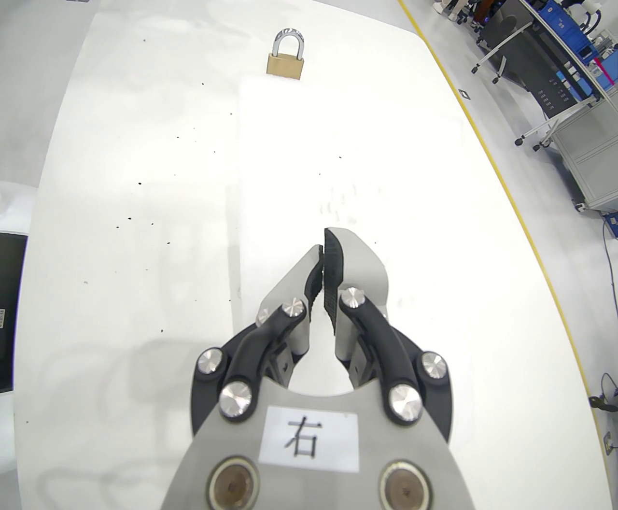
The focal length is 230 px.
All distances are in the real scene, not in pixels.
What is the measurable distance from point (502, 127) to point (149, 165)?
294.4 centimetres

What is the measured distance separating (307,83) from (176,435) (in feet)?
1.344

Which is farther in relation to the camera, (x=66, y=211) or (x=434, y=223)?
(x=434, y=223)

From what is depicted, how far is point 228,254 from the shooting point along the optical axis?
0.203 m

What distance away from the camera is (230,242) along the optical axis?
0.683ft

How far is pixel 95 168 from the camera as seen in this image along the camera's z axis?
0.653 ft

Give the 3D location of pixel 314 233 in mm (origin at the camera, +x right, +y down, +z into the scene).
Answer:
(4, -5, 233)

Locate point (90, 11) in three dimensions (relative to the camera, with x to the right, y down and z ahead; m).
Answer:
(-0.309, -0.315, 0.270)

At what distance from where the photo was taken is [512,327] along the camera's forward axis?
0.873 feet

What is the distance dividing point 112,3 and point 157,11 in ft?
0.222

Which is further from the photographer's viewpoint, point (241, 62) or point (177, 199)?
point (241, 62)

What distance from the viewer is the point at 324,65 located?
1.158 feet

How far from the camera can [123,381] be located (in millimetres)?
149

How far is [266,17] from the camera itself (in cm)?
36.3

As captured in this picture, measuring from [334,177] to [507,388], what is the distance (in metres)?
0.305

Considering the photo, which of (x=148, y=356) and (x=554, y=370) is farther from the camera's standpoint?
(x=554, y=370)

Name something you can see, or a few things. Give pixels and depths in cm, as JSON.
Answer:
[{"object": "lock", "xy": [286, 60], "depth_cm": 29.4}]

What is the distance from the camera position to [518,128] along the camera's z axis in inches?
89.64
